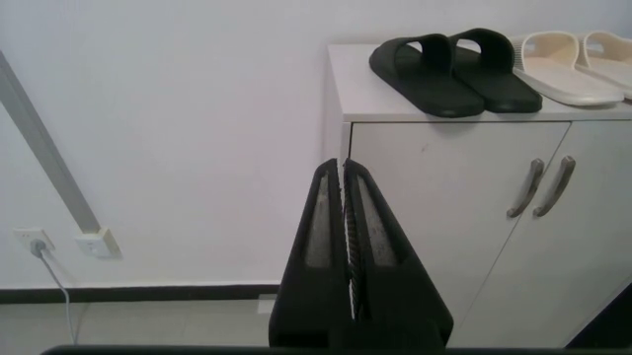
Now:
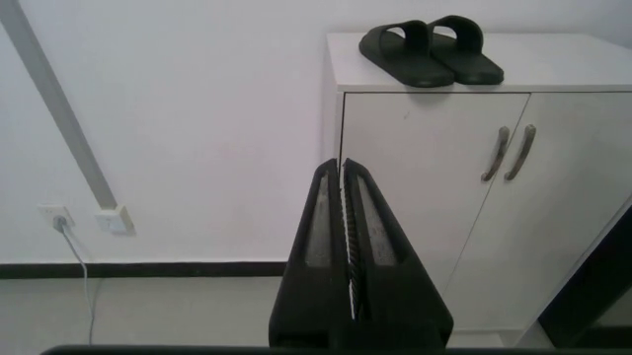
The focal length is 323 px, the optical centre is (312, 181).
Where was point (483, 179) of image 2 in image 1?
[509, 216]
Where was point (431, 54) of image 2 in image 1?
[453, 74]
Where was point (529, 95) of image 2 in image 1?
[570, 123]
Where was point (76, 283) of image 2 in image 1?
[58, 308]
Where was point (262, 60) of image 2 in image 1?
[256, 74]
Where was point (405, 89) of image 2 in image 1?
[426, 118]
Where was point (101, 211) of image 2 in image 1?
[82, 235]
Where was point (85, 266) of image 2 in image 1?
[66, 291]
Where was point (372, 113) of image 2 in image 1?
[386, 146]
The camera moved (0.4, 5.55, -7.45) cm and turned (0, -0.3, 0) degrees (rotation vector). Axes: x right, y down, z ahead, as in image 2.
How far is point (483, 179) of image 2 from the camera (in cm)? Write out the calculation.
Same point in image 1: (509, 216)
Lens distortion: small
With the camera's turn undone = (509, 216) rotated by (0, 0.3, 0) degrees = (511, 216)
Parallax in y = 216 - 179 = 37 px
Pixels from centre = 216 - 181 = 35 px
Depth = (focal length · move down - pixels from centre · move ahead) / parallax = (323 · 5.55 - 35 · (-7.45)) / 37 = (1792.65 - (-260.75)) / 37 = 2053.4 / 37 = 55.5 cm
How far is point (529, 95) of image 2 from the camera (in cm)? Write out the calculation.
Same point in image 1: (570, 123)
Lens distortion: too large to triangulate
Depth ≈ 47.3 cm
